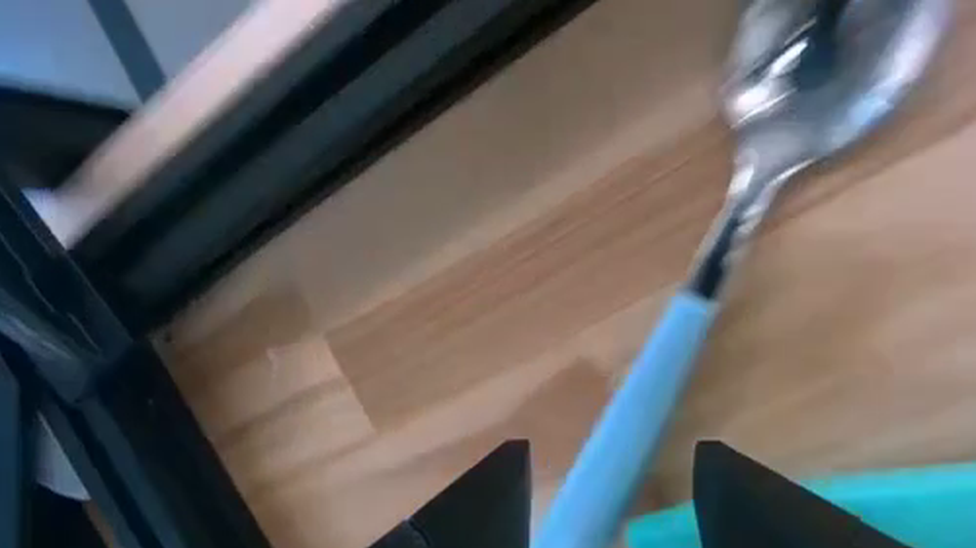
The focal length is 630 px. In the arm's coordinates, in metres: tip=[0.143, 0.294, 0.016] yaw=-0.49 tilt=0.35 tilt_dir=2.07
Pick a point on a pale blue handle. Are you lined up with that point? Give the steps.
Pale blue handle: pixel (578, 527)
Going straight down, the gripper lands at: (637, 434)
Error right in the picture ≈ -0.013 m
Error up in the picture ≈ -0.020 m
Picture right, in the arm's axes = (cos(yaw), sin(yaw)) = (cos(-0.49), sin(-0.49)) = (0.882, -0.471)
Picture up, in the arm's axes = (-sin(yaw), cos(yaw)) = (0.471, 0.882)
Move = error right * picture right + error up * picture up = -0.013 * (0.882, -0.471) + (-0.020) * (0.471, 0.882) = (-0.021, -0.012) m
New position = tip + move = (0.143, 0.294) + (-0.021, -0.012) = (0.122, 0.282) m
Distance to move = sqrt((-0.021)^2 + (-0.012)^2) = 0.024 m
Lined up (within 0.02 m)? 0.024 >= 0.02, so no
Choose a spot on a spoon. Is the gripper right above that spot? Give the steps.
Spoon: pixel (830, 57)
Going straight down, the gripper lands at: (637, 434)
Error right in the picture ≈ 0.033 m
Error up in the picture ≈ 0.071 m
Picture right, in the arm's axes = (cos(yaw), sin(yaw)) = (cos(-0.49), sin(-0.49)) = (0.882, -0.471)
Picture up, in the arm's axes = (-sin(yaw), cos(yaw)) = (0.471, 0.882)
Move = error right * picture right + error up * picture up = 0.033 * (0.882, -0.471) + 0.071 * (0.471, 0.882) = (0.063, 0.047) m
New position = tip + move = (0.143, 0.294) + (0.063, 0.047) = (0.206, 0.341) m
Distance to move = sqrt(0.063^2 + 0.047^2) = 0.079 m
Lined up (within 0.02 m)? 0.079 >= 0.02, so no
